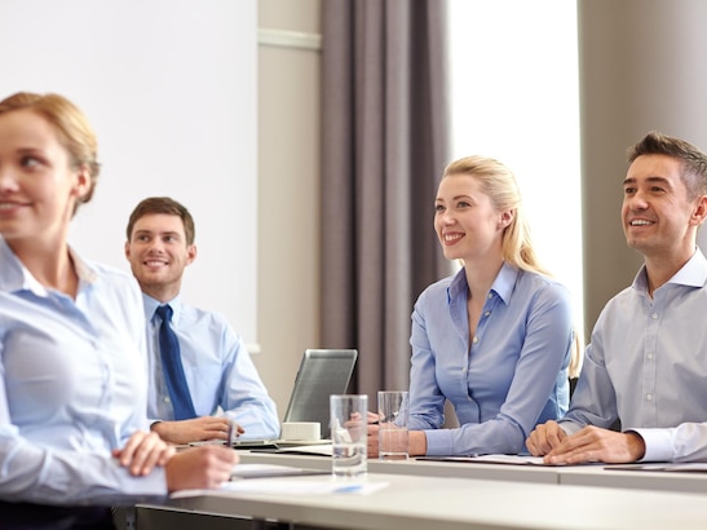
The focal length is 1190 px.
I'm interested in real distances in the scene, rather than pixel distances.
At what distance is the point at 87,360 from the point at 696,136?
8.58ft

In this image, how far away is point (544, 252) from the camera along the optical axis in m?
4.76

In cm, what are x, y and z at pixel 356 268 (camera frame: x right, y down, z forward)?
(1, 2, 559)

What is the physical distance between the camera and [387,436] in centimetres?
251

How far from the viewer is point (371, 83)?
538 cm

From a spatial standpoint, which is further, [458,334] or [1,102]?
[458,334]

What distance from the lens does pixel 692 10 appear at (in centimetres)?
394

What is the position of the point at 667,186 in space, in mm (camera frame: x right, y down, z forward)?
(749, -186, 2858)

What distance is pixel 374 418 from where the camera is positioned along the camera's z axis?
8.75 feet

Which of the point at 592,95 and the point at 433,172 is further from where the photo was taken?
the point at 433,172

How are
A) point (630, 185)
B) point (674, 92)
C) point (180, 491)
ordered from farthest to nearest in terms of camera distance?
point (674, 92) > point (630, 185) > point (180, 491)

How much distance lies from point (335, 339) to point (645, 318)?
2802mm

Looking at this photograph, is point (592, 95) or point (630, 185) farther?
point (592, 95)

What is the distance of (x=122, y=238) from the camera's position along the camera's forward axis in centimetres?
475

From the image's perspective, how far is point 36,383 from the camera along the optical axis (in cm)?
177

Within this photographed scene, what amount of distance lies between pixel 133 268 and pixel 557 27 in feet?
7.10

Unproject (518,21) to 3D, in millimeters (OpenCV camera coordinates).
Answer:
(689, -1014, 4982)

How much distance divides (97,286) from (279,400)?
11.7 feet

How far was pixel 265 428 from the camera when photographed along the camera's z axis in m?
3.42

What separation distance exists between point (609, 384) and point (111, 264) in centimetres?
239

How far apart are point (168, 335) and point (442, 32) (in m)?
2.29

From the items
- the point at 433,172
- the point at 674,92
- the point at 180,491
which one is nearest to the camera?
the point at 180,491

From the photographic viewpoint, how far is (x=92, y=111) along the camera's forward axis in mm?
4771
